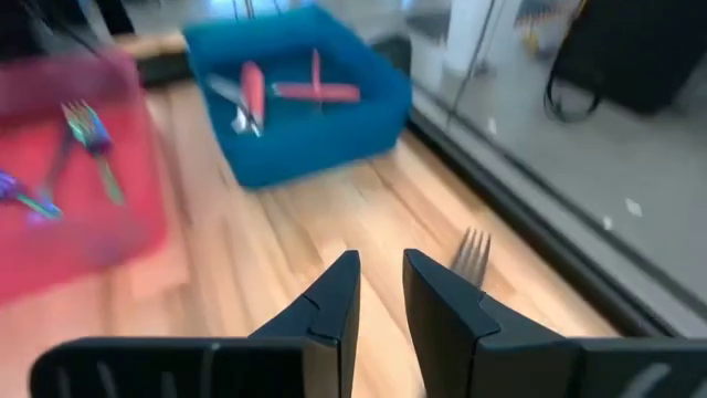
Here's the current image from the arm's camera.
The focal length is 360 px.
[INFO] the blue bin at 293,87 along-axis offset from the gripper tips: 0.337 m
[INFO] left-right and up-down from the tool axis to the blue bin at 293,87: left by 0.078 m / up by 0.033 m
